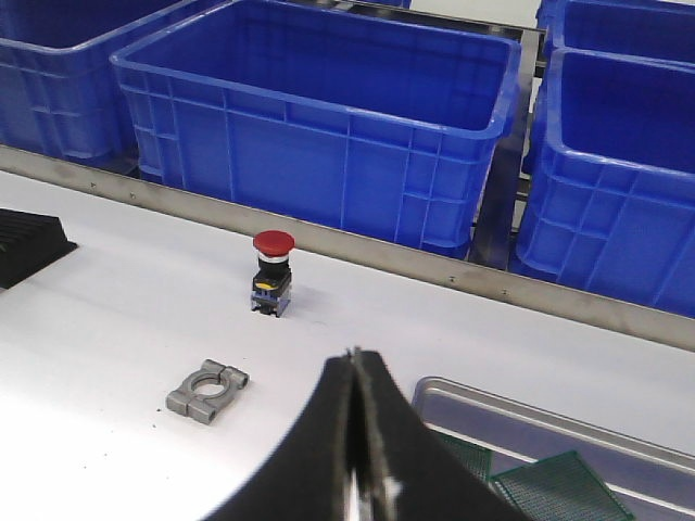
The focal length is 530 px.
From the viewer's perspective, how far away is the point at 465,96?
783mm

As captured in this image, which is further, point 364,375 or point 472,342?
point 472,342

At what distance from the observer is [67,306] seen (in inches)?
19.63

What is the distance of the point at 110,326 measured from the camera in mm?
481

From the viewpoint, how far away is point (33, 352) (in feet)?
1.454

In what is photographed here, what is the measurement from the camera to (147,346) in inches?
18.21

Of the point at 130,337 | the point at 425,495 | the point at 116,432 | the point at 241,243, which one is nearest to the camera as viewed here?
the point at 425,495

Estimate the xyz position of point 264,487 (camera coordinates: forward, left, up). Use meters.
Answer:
(0.069, 0.010, -0.031)

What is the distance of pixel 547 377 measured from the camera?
48.4 centimetres

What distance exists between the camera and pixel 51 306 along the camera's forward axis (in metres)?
0.496

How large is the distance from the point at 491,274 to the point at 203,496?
35.9 centimetres

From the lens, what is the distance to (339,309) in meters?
0.538

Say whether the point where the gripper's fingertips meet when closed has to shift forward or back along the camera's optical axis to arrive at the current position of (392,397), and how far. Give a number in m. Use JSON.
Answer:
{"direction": "back", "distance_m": 0.025}

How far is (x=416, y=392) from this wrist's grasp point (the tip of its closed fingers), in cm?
33.7

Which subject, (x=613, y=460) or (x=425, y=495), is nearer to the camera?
(x=425, y=495)

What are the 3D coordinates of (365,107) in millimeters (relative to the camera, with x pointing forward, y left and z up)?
(841, -33, 220)

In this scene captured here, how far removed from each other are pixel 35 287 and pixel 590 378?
526mm

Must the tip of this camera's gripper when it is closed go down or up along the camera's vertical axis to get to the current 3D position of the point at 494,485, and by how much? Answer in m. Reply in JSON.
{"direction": "down", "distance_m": 0.134}

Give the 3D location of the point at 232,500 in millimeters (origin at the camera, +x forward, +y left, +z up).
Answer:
(66, 14, -31)

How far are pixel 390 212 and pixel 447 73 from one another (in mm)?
303

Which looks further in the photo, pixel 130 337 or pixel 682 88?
pixel 682 88

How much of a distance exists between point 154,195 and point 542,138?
0.453 metres

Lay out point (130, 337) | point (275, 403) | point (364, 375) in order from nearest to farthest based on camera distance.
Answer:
point (364, 375), point (275, 403), point (130, 337)

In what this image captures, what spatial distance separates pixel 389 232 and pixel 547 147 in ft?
0.610

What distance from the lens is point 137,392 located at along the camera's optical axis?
41.8 cm

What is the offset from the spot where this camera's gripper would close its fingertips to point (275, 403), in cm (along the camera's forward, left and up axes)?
(30.7, 5.8, -9.1)

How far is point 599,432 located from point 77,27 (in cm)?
101.3
